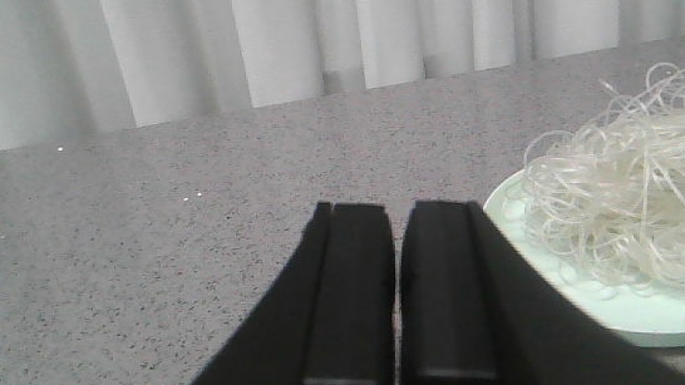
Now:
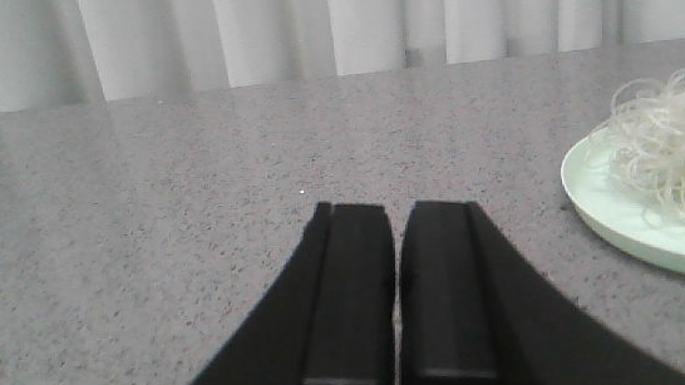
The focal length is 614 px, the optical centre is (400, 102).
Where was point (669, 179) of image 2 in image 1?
[581, 236]
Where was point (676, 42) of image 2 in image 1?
[586, 55]
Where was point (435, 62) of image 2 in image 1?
[355, 87]
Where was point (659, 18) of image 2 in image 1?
[569, 32]
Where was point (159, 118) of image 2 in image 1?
[60, 171]
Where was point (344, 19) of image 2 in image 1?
[256, 49]
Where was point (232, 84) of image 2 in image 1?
[139, 123]
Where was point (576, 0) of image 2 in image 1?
[489, 19]
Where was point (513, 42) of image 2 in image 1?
[430, 61]
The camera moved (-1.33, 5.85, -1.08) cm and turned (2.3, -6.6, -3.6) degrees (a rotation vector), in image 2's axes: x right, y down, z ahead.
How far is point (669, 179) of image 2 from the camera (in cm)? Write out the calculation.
Same point in image 1: (581, 236)
Lens distortion: small
Corrected for the turn = (581, 236) rotated by (-2.3, 6.6, 3.6) degrees = (653, 282)
Shift in y = 282 - 179 = 103 px
Pixels from centre = 282 - 102 = 180 px
Depth = (focal length * move down - pixels from centre * move ahead) / shift = (614 * 5.85 - 180 * (-1.08)) / 103 = (3591.9 - (-194.4)) / 103 = 3786.3 / 103 = 36.8 cm
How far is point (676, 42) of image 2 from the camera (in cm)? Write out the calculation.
Same point in image 1: (586, 55)
Lens distortion: small
Corrected for the turn = (586, 55) rotated by (-2.3, 6.6, 3.6) degrees = (668, 93)
Shift in y = 93 - 42 = 51 px
Pixels from centre = 93 - 102 = -9 px
Depth = (focal length * move down - pixels from centre * move ahead) / shift = (614 * 5.85 - (-9) * (-1.08)) / 51 = (3591.9 - 9.72) / 51 = 3582.18 / 51 = 70.2 cm
